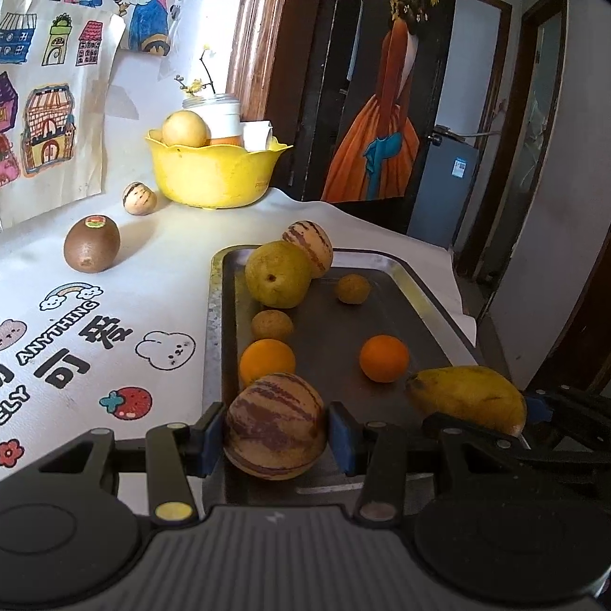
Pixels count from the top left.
Query: Sliding the brown kiwi-like fruit at pixel (x=93, y=240) toward the striped melon-like fruit at pixel (x=276, y=435)? Push it left or right, as the camera sees it?
Result: Right.
Query: Which way would a fan aimed from the brown kiwi-like fruit at pixel (x=93, y=240) at the striped melon-like fruit at pixel (x=276, y=435) push the air, right or left as seen by the camera?
Result: Right.
Query: To make the brown kiwi-like fruit at pixel (x=93, y=240) as far from the camera as the striped melon-like fruit at pixel (x=276, y=435), which way would the brown kiwi-like fruit at pixel (x=93, y=240) need to move, toward the camera or away from the camera?
Result: Toward the camera.
